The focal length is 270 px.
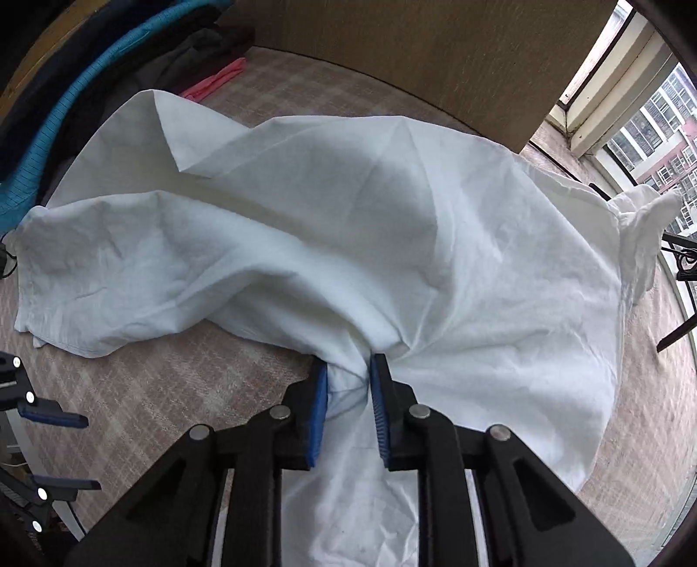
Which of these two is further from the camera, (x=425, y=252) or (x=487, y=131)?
(x=487, y=131)

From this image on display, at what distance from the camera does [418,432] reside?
0.073 m

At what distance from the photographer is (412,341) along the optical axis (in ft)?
0.419

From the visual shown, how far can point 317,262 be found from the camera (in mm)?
125

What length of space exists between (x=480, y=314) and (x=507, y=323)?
0.71 inches

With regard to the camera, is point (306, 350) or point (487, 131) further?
point (487, 131)

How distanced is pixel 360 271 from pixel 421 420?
7.6cm

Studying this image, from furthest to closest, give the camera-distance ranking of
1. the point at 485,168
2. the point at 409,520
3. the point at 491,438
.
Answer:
1. the point at 485,168
2. the point at 409,520
3. the point at 491,438

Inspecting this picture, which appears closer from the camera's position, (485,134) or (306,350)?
(306,350)

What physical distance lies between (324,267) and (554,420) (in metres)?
0.170

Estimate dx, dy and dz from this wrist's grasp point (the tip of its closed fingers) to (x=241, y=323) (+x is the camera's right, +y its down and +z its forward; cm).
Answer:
(-5.9, -2.0, 0.6)

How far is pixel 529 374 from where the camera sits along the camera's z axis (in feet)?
0.410

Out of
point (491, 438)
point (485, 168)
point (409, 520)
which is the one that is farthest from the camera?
point (485, 168)

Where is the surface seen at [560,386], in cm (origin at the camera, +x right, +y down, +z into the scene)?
(12.9, 5.7, 11.9)

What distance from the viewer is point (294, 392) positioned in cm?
9.5

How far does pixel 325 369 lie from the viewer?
11.4 cm

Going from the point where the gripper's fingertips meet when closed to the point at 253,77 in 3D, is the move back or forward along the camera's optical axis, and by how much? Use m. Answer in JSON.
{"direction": "forward", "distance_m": 0.070}

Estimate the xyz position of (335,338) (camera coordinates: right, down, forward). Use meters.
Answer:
(-0.007, 0.021, 0.121)

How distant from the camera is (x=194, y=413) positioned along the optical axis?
138 millimetres

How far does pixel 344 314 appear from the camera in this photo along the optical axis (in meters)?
0.118

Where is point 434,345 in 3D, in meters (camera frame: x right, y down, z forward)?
(0.043, 0.027, 0.129)

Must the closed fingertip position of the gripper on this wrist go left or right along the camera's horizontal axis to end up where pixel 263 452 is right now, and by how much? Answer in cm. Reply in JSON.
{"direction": "left", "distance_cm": 2.4}

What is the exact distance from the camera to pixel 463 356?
13.0 cm

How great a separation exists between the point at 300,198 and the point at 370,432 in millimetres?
120

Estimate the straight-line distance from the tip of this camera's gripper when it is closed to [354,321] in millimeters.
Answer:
26

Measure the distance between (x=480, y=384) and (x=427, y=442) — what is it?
77 mm

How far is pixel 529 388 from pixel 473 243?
90 mm
